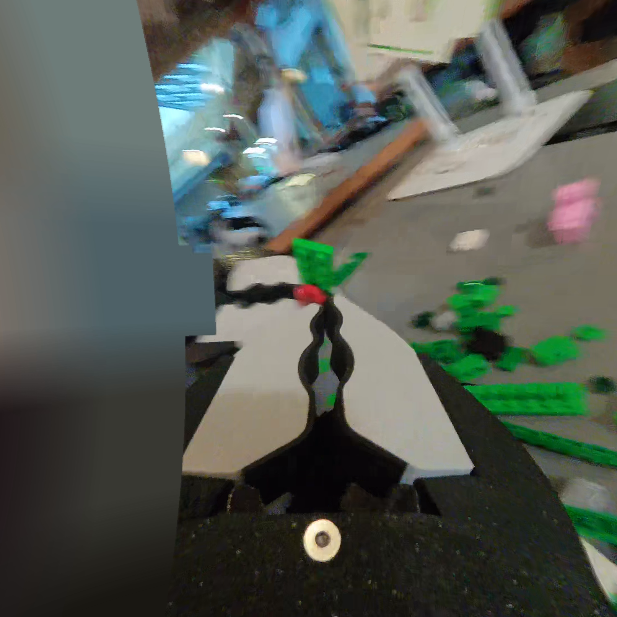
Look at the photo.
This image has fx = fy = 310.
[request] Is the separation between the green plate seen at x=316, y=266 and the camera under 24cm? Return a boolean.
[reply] true
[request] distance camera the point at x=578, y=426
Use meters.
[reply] 0.127m, roughly.
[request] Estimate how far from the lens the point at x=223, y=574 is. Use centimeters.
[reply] 4.4cm, roughly.
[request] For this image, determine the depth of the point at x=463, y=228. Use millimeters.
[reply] 314mm or so.
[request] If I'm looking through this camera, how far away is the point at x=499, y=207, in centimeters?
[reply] The depth is 30.1cm.
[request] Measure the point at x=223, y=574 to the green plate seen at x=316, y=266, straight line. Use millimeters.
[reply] ~103mm
